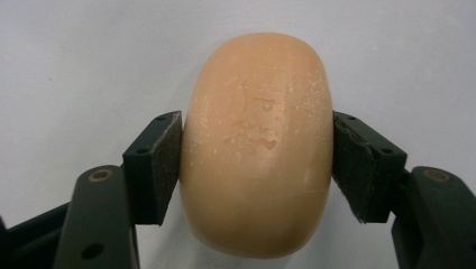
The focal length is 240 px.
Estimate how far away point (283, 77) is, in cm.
8.8
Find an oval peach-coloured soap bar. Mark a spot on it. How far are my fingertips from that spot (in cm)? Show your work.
Where the fingertips would meet: at (248, 124), depth ≈ 10.8 cm
Oval peach-coloured soap bar: at (256, 160), depth ≈ 8.0 cm
Forward = object depth - fingertip depth = 8.0 - 10.8 = -2.8 cm
Right of the fingertips ≈ 0.1 cm
Down from the fingertips ≈ 1.3 cm
Distance = sqrt(forward^2 + right^2 + down^2) = sqrt((-2.8)^2 + 0.1^2 + 1.3^2) = 3.1 cm
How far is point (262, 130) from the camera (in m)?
0.082
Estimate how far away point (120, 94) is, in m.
0.130
